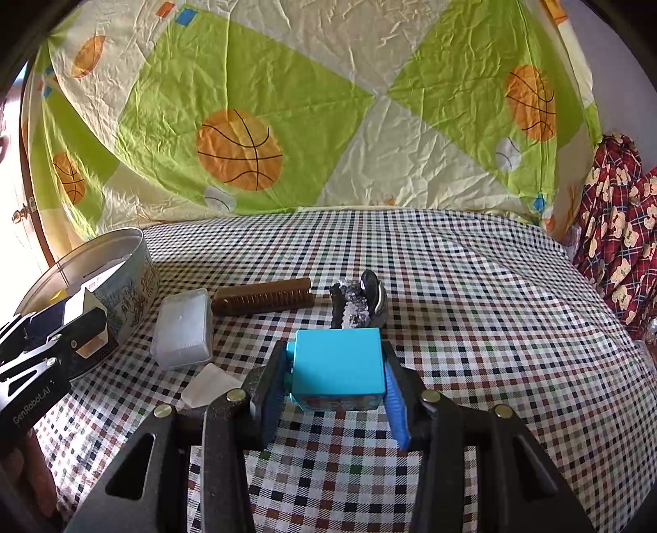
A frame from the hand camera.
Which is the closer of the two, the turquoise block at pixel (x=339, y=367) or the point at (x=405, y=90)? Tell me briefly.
Should be the turquoise block at pixel (x=339, y=367).
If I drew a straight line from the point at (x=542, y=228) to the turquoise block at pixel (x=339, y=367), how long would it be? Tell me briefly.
~0.512 m
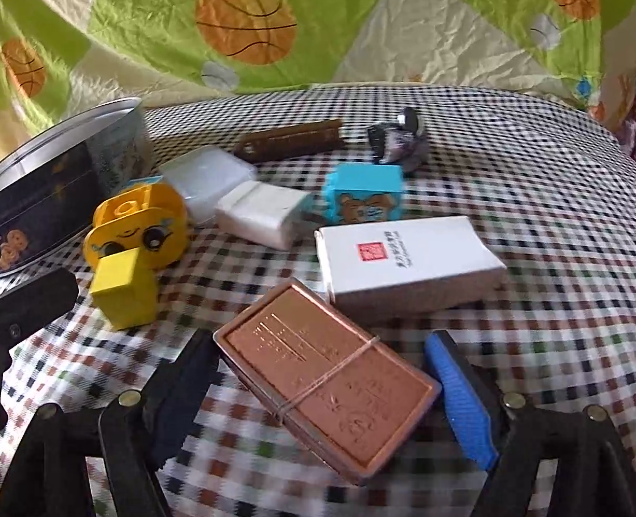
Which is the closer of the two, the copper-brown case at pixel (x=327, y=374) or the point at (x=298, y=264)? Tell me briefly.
Should be the copper-brown case at pixel (x=327, y=374).
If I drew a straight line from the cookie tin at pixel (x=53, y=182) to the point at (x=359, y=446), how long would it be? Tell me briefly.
~0.255 m
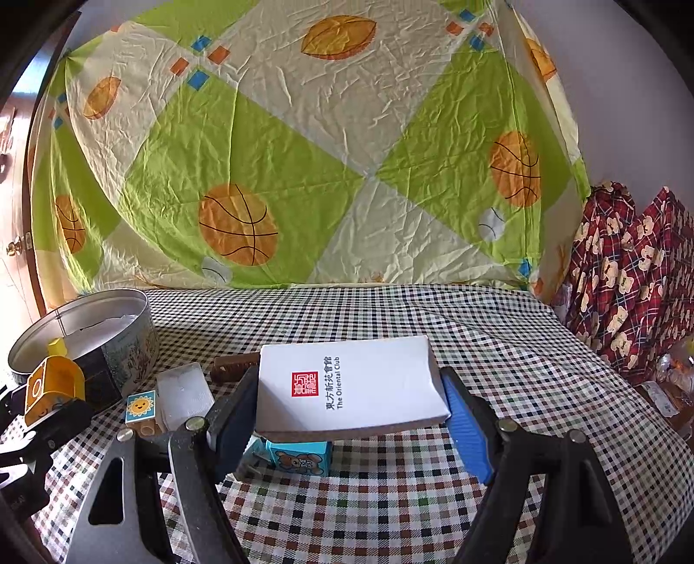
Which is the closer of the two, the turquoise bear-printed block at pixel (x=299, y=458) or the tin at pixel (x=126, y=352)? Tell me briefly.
Should be the turquoise bear-printed block.
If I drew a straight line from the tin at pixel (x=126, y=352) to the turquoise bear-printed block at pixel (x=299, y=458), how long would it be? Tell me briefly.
~0.219 m
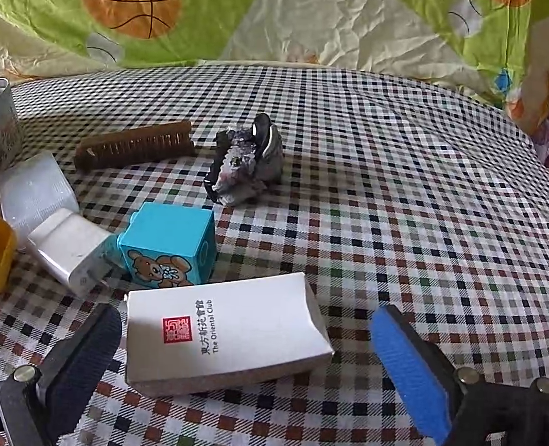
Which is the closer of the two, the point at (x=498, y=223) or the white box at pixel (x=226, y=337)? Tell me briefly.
Should be the white box at pixel (x=226, y=337).
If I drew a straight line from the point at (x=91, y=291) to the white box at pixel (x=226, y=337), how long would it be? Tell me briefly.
~0.085 m
